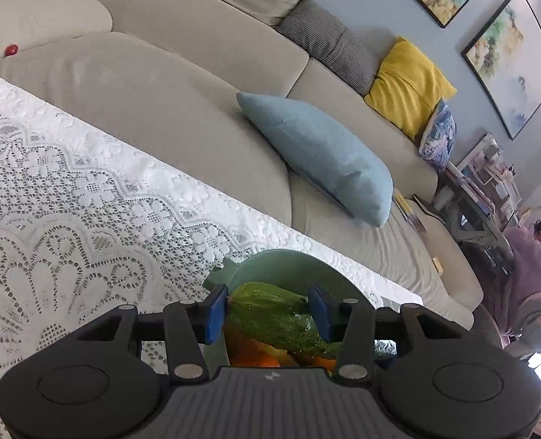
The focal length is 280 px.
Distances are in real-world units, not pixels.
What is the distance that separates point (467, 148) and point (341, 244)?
1.49 meters

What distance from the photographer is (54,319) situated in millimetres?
154

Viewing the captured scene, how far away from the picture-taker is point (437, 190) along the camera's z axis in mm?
1447

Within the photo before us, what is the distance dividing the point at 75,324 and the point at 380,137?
4.258ft

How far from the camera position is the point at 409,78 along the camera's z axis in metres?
1.07

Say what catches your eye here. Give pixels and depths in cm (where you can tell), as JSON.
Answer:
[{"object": "beige sofa", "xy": [177, 86], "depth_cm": 56.2}, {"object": "green cucumber", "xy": [274, 320]}, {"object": "blue cushion", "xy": [319, 157], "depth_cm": 60.9}, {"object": "white lace tablecloth", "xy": [64, 217]}]

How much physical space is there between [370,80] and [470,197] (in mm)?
783

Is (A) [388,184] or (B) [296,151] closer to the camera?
(B) [296,151]

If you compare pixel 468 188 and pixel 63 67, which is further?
pixel 468 188

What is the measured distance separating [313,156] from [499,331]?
1396mm

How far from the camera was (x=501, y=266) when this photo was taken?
3.816 feet

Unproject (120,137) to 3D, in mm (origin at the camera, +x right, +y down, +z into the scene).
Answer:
(-222, -122, 359)

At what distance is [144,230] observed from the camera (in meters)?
0.27

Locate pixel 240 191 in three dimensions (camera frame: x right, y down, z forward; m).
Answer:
(-0.050, -0.047, 0.463)

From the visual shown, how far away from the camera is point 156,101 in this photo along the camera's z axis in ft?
1.55

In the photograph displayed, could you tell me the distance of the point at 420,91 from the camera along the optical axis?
3.649 feet

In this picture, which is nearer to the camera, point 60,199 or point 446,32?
point 60,199

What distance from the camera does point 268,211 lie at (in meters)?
0.49
